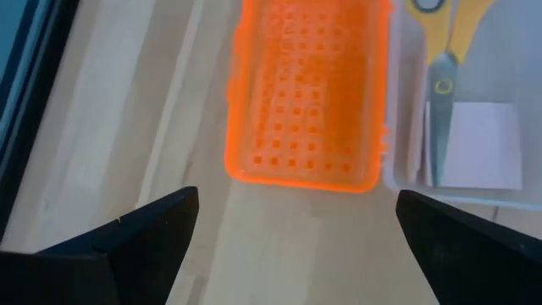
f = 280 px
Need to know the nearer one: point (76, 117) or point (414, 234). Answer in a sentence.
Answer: I'd say point (414, 234).
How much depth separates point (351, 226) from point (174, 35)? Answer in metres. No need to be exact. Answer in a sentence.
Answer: Point (174, 35) sits 0.05 m further back.
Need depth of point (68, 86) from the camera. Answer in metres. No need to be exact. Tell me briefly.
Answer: About 0.32 m.
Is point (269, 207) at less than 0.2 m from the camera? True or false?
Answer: False
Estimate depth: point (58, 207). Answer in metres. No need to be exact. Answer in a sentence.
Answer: The depth is 0.30 m.
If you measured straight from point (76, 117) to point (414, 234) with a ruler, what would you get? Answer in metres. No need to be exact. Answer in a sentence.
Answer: The distance is about 0.36 m.
